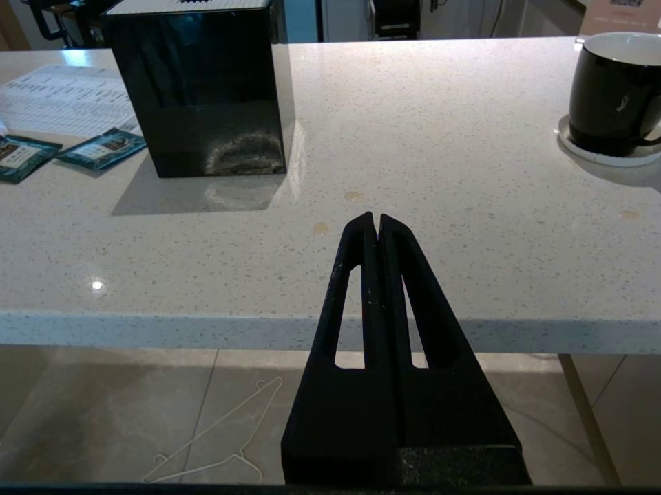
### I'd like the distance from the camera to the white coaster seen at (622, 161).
16.6 inches

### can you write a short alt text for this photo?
a black gripper points toward a pale speckled countertop with a glossy black box, small packets and a dark mug on it.

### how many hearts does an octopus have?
three

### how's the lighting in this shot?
it's fairly dim overall, with some bright glare and reflections on the countertop.

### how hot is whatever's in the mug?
can't tell from a photo

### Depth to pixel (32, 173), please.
16.7 inches

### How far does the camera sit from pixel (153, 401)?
47.9 inches

